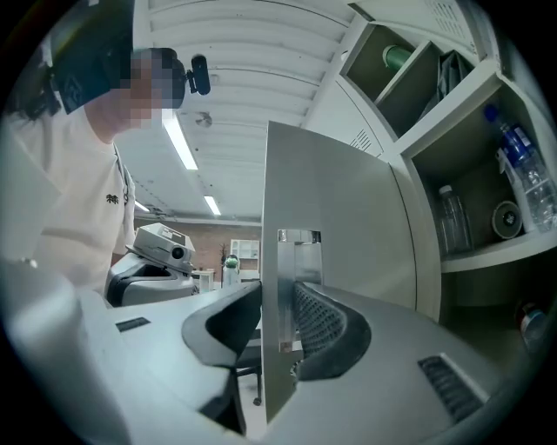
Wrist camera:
Q1. Do you have the door panel in sight?
A1. yes

